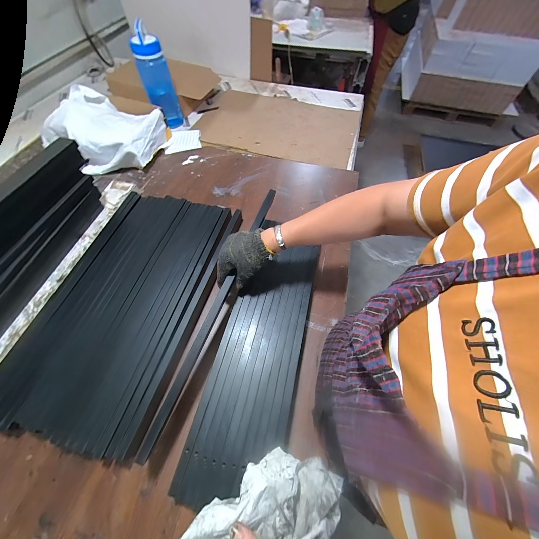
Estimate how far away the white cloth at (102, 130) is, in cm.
78.6
